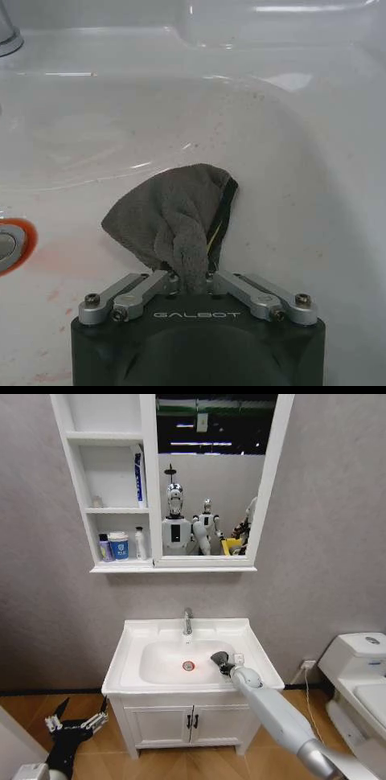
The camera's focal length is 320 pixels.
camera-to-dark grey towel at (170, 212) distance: 8.3 inches
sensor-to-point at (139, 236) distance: 8.5 inches
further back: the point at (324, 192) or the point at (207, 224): the point at (207, 224)
